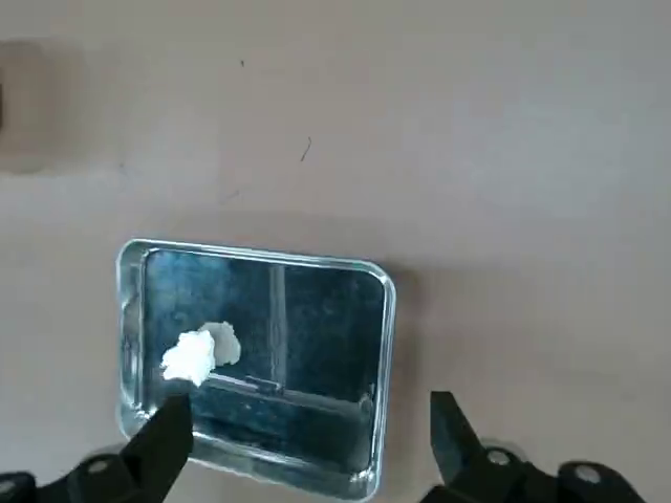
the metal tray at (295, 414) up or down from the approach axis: Down
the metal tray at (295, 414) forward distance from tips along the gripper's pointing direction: 18.1 cm
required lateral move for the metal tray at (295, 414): Left
